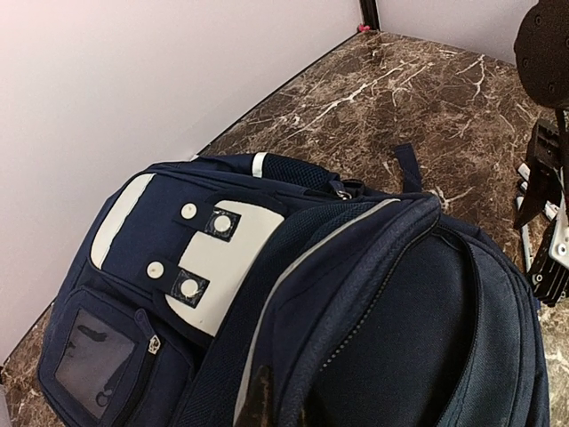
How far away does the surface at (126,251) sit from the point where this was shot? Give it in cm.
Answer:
25.2 cm
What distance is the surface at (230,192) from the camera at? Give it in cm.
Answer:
27.3 cm
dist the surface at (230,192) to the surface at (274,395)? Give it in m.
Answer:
0.216 m
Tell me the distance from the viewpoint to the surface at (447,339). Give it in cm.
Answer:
14.2 cm
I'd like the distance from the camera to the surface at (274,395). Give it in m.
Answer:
0.071 m
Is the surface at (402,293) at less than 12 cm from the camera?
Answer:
No
